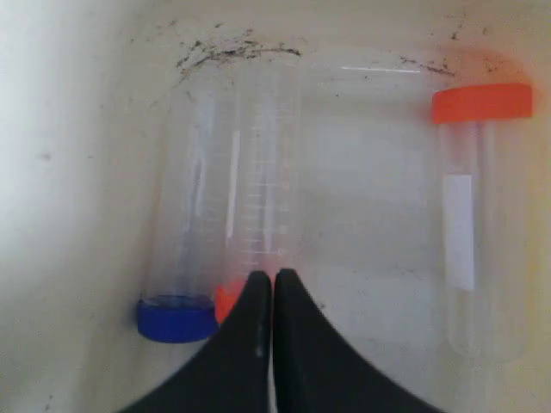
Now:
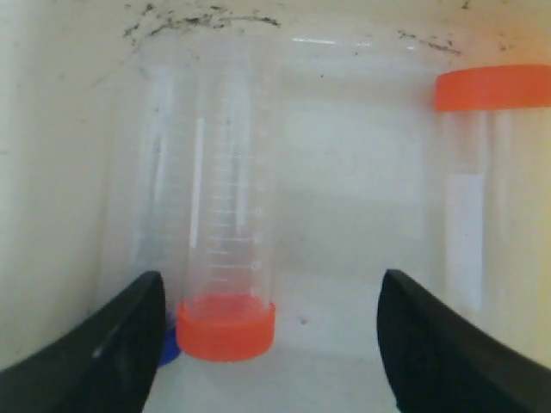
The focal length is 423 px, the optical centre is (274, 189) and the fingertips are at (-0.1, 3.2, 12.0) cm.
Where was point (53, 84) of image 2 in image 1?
[124, 105]
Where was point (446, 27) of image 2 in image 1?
[441, 53]
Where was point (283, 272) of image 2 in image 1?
[305, 262]
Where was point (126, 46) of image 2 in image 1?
[177, 74]
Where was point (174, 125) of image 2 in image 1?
[214, 138]
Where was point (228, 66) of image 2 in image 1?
[259, 89]
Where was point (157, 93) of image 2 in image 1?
[200, 112]
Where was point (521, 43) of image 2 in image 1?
[504, 66]
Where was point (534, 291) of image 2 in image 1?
[521, 275]
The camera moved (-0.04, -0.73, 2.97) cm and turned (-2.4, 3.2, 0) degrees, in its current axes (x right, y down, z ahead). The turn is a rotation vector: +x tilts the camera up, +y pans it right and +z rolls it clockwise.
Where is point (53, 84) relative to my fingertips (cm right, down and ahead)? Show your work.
Same point in image 1: (124, 105)
Lens distortion: small
With the camera's turn undone = (124, 105) rotated by (2.4, -3.2, 0) degrees = (95, 84)
Parallax in x = 95 - 53 = 42 px
Pixels from centre = 95 - 274 = -179 px
Depth = (focal length * move right - pixels from centre * move ahead) / parallax = (423 * (-0.04) - (-179) * 2.97) / 42 = (-16.92 - (-531.63)) / 42 = 514.71 / 42 = 12.3 cm
Right of the camera = (x - centre x) * depth / focal length = (53 - 274) * 12.3 / 423 = -6.4 cm
Down from the camera = (y - centre y) * depth / focal length = (84 - 189) * 12.3 / 423 = -3.1 cm
From the fingertips = (right, down, depth) - fingertips = (-6.4, -3.1, 12.3) - (-0.1, 3.2, 12.0) = (-6.3, -6.3, 0.3) cm
Between the fingers? no
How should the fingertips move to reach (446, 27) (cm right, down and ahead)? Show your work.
Same point in image 1: (441, 53)
Lens distortion: small
With the camera's turn undone = (441, 53) rotated by (2.4, -3.2, 0) degrees = (416, 36)
Parallax in x = 416 - 446 = -30 px
Pixels from centre = 416 - 274 = 142 px
Depth = (focal length * move right - pixels from centre * move ahead) / parallax = (423 * (-0.04) - 142 * 2.97) / (-30) = (-16.92 - 421.74) / (-30) = -438.66 / (-30) = 14.6 cm
Right of the camera = (x - centre x) * depth / focal length = (446 - 274) * 14.6 / 423 = 5.9 cm
Down from the camera = (y - centre y) * depth / focal length = (27 - 189) * 14.6 / 423 = -5.6 cm
From the fingertips = (right, down, depth) - fingertips = (5.9, -5.6, 14.6) - (-0.1, 3.2, 12.0) = (6.0, -8.8, 2.6) cm
Between the fingers? no
